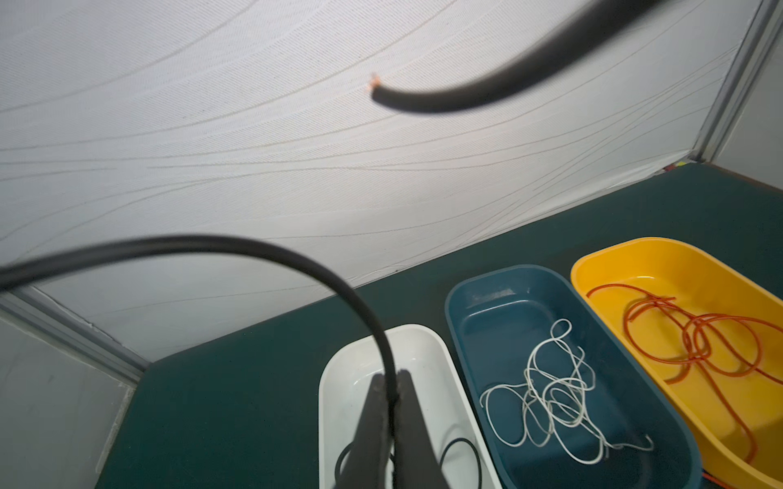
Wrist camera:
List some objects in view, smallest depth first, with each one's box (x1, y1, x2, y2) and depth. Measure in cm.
1. red cable: [586, 283, 783, 463], 32.1 cm
2. white cable: [480, 318, 654, 465], 32.2 cm
3. white plastic tray: [319, 324, 502, 489], 33.3 cm
4. blue plastic tray: [445, 265, 701, 489], 40.8 cm

